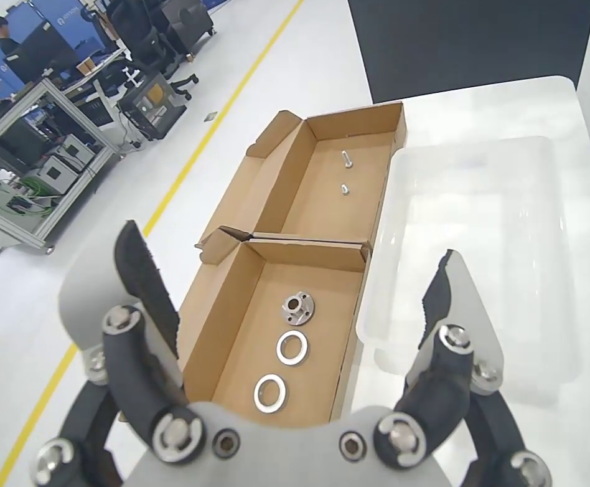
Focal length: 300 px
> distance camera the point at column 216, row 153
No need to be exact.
226 cm
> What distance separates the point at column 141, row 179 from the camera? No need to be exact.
253 cm
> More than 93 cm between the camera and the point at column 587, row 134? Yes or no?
No
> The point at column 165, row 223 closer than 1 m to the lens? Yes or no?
No
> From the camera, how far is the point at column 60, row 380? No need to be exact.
162 cm
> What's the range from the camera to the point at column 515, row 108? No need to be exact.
53 cm
